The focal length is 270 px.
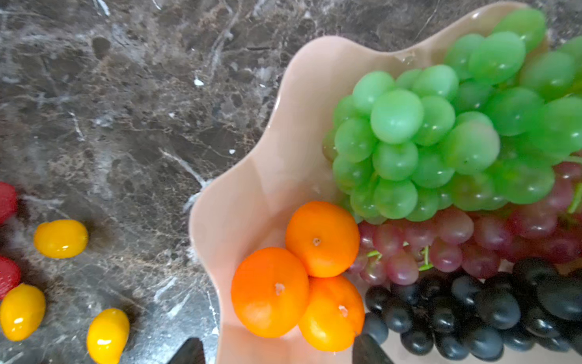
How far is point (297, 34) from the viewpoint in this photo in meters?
0.208

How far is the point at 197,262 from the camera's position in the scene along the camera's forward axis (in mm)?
197

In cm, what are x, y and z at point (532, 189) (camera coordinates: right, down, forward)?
(9.8, 0.3, 11.2)

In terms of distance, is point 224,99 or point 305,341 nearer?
point 305,341

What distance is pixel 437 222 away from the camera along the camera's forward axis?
0.508 feet

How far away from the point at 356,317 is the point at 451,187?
84 mm

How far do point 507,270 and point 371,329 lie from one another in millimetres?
83

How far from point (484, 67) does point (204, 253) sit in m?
0.149

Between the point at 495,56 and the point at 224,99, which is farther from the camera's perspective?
the point at 224,99

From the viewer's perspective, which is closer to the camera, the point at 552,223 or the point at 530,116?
the point at 530,116

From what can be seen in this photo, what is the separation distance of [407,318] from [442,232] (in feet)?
0.164

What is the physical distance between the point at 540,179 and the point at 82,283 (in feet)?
0.945

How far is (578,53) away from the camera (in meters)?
0.118

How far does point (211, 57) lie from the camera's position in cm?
20.9

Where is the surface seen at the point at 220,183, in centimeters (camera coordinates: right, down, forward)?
(-3.7, 0.1, 13.7)

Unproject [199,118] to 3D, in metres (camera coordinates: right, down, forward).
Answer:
(-0.071, -0.045, 0.205)

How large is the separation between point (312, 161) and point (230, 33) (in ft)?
0.395

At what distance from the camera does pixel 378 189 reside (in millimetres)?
126

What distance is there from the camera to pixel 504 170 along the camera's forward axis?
117 millimetres

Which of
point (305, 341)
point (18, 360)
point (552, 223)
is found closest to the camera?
point (552, 223)

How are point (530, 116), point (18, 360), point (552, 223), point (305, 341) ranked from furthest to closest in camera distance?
point (18, 360) → point (305, 341) → point (552, 223) → point (530, 116)

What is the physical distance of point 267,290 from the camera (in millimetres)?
129

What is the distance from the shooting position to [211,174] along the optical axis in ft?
0.662
